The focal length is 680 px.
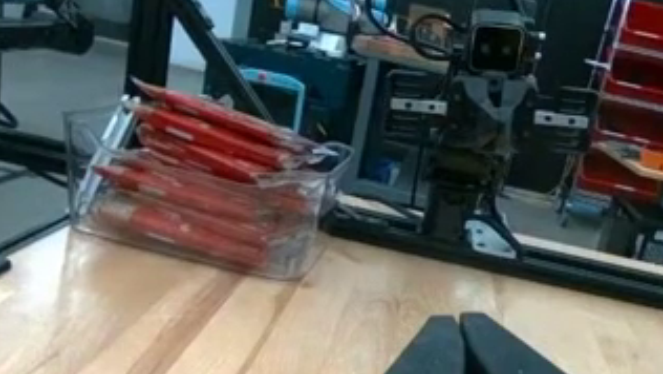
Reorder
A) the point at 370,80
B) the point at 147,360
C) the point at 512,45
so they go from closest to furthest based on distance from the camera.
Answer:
1. the point at 147,360
2. the point at 512,45
3. the point at 370,80

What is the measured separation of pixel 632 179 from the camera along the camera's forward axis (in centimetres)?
302.7

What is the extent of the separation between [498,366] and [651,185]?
321.7 cm

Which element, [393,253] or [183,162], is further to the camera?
[393,253]

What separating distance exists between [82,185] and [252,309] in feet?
0.735

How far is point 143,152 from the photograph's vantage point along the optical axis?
2.140ft

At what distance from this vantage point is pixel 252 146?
623 millimetres

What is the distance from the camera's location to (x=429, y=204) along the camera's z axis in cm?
74.9

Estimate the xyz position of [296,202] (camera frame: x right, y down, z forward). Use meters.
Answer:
(-0.030, 0.015, 0.616)

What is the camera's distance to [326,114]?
8.565 ft

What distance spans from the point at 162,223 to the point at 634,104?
11.062 ft

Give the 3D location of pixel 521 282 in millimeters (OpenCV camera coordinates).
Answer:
(206, 104, 714)

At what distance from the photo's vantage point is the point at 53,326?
1.543 feet

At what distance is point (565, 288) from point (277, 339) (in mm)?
363

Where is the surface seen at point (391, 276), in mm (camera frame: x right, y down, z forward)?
(61, 90, 670)

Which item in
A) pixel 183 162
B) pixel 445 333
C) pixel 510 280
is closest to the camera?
pixel 445 333

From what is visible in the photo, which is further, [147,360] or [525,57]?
[525,57]

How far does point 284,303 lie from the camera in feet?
1.857

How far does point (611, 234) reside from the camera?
286.7 centimetres

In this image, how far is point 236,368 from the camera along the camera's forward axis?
0.456m

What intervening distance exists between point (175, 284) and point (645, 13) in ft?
12.334

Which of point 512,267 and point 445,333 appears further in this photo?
point 512,267

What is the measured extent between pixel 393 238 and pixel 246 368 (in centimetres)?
32.2
